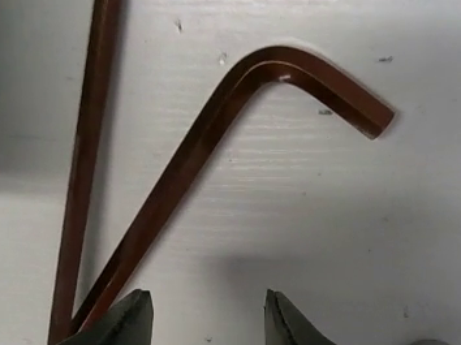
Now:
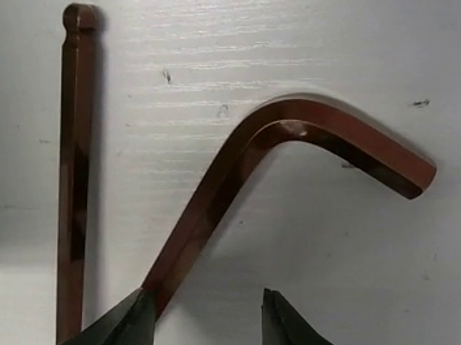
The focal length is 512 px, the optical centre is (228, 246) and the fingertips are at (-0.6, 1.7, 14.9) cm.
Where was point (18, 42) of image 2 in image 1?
out of view
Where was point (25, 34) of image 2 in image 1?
out of view
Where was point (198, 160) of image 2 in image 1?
[196, 101]
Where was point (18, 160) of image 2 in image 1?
[45, 95]
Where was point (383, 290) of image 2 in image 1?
[348, 229]
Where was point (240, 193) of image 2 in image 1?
[229, 131]
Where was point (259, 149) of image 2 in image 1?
[248, 90]
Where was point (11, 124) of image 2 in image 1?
[43, 61]
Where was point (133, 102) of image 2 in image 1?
[148, 46]
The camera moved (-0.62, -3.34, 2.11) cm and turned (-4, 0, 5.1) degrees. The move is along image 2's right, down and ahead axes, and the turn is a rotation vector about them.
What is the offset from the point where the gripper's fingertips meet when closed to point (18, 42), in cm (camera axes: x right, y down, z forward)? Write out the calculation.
Match in image 1: out of view, so can't triangulate
Estimated depth: about 13.3 cm
Right of the camera = (x - centre x) * depth / focal length = (18 - 228) * 13.3 / 512 = -5.5 cm
Down from the camera = (y - centre y) * depth / focal length = (42 - 246) * 13.3 / 512 = -5.3 cm
From the fingertips = (right, down, depth) - fingertips = (-5.5, -5.3, 13.3) - (-0.6, 1.7, 14.9) = (-4.9, -7.0, -1.6) cm
Would the fingertips close on that exact spot? no
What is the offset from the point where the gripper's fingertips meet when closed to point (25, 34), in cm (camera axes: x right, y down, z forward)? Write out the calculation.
Match in image 1: out of view, so can't triangulate
Estimated depth: about 13.1 cm
Right of the camera = (x - centre x) * depth / focal length = (25 - 228) * 13.1 / 512 = -5.2 cm
Down from the camera = (y - centre y) * depth / focal length = (34 - 246) * 13.1 / 512 = -5.4 cm
From the fingertips = (right, down, depth) - fingertips = (-5.2, -5.4, 13.1) - (-0.6, 1.7, 14.9) = (-4.6, -7.1, -1.8) cm
Would the fingertips close on that exact spot? no
